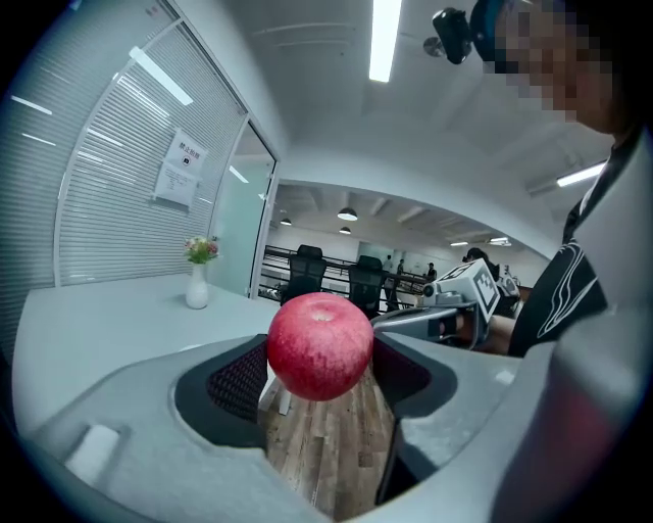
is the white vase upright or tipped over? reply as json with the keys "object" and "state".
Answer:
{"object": "white vase", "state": "upright"}
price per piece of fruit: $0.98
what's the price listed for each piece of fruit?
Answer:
$0.98 each
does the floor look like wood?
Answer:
yes, the floor has a wood plank look.
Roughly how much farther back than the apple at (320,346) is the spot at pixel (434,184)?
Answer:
2.0 meters
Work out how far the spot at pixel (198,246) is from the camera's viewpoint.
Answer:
0.5 meters
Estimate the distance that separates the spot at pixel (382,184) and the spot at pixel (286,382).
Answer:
2.6 meters
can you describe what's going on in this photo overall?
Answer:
a gripper is holding a red apple in a bright, office-like room. there's a white table with a vase of flowers on the left, and a person stands on the right near another device. black chairs and a few people are visible in the background.
